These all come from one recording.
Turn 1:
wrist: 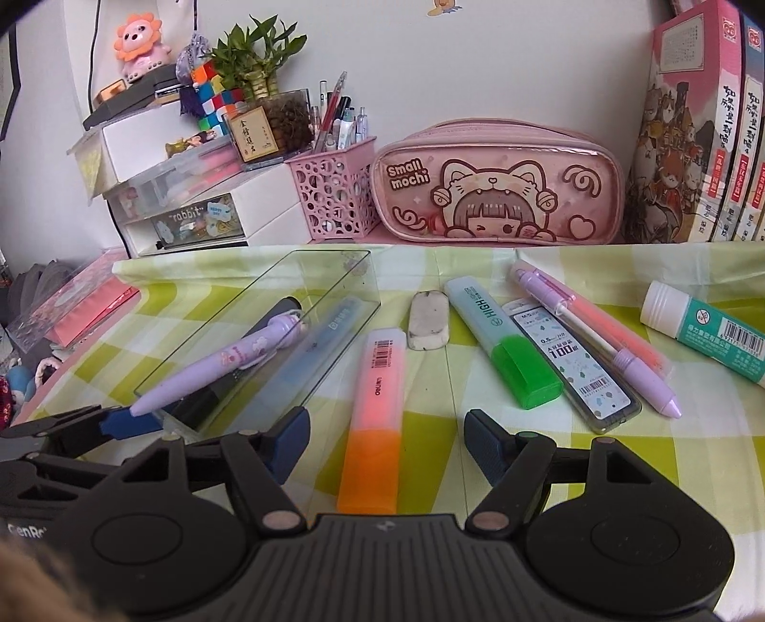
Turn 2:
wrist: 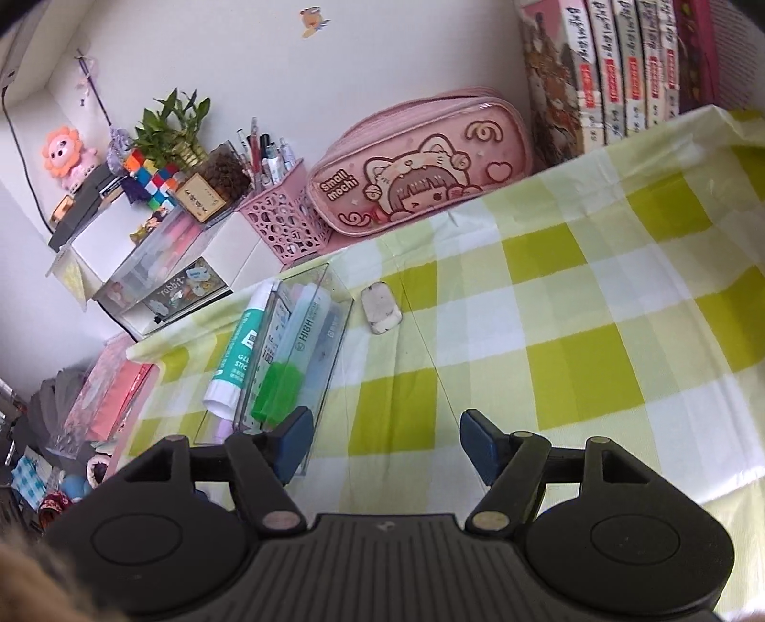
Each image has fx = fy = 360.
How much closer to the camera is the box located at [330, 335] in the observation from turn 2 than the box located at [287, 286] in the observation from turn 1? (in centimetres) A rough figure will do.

4

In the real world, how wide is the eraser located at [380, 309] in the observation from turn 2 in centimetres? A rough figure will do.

3

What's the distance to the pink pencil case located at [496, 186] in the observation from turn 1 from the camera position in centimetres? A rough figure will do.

27

